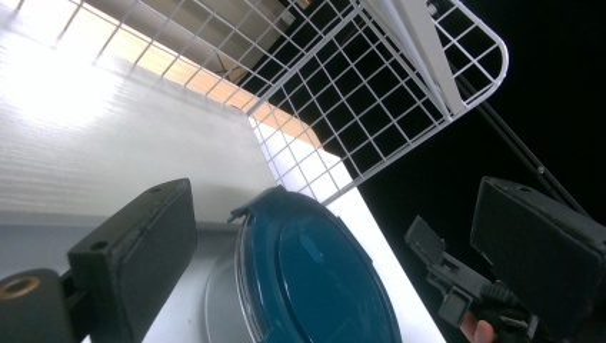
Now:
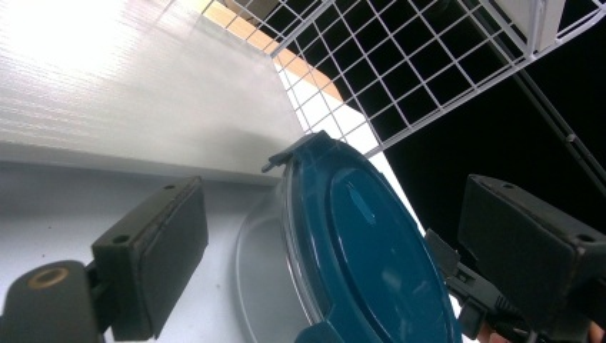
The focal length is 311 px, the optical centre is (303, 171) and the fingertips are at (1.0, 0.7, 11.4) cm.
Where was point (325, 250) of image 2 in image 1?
[269, 290]
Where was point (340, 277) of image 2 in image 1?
[283, 311]
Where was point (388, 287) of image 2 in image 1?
[329, 320]
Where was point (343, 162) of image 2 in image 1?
[297, 211]
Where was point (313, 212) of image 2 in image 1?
[261, 259]
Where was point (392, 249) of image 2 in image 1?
[338, 283]
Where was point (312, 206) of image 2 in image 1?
[260, 254]
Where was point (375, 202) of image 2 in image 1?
[325, 242]
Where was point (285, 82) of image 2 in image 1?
[259, 137]
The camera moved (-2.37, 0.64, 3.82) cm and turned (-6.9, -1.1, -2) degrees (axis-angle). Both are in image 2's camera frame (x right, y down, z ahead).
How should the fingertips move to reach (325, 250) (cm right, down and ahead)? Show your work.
Same point in image 1: (269, 290)
Lens distortion: small
Corrected for the turn = (269, 290) rotated by (6.9, 1.1, 2) degrees = (273, 247)
Disparity in x = 273 - 325 = -52 px
Pixels from centre = 273 - 303 = -30 px
Depth = (focal length * move right - pixels from centre * move ahead) / disparity = (311 * (-2.37) - (-30) * 3.82) / (-52) = (-737.07 - (-114.6)) / (-52) = -622.47 / (-52) = 12.0 cm
Right of the camera = (x - centre x) * depth / focal length = (325 - 303) * 12.0 / 311 = 0.8 cm
Down from the camera = (y - centre y) * depth / focal length = (250 - 171) * 12.0 / 311 = 3.0 cm
Offset = (right, down, depth) - fingertips = (0.8, 3.0, 12.0) - (1.0, 0.7, 11.4) = (-0.2, 2.3, 0.6) cm
Would the fingertips close on that exact spot? no
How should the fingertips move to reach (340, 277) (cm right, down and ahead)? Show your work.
Same point in image 1: (283, 311)
Lens distortion: small
Corrected for the turn = (283, 311) rotated by (6.9, 1.1, 2) degrees = (286, 267)
Disparity in x = 286 - 340 = -54 px
Pixels from centre = 286 - 303 = -17 px
Depth = (focal length * move right - pixels from centre * move ahead) / disparity = (311 * (-2.37) - (-17) * 3.82) / (-54) = (-737.07 - (-64.94)) / (-54) = -672.13 / (-54) = 12.4 cm
Right of the camera = (x - centre x) * depth / focal length = (340 - 303) * 12.4 / 311 = 1.5 cm
Down from the camera = (y - centre y) * depth / focal length = (277 - 171) * 12.4 / 311 = 4.2 cm
Offset = (right, down, depth) - fingertips = (1.5, 4.2, 12.4) - (1.0, 0.7, 11.4) = (0.5, 3.5, 1.0) cm
Would the fingertips close on that exact spot? no
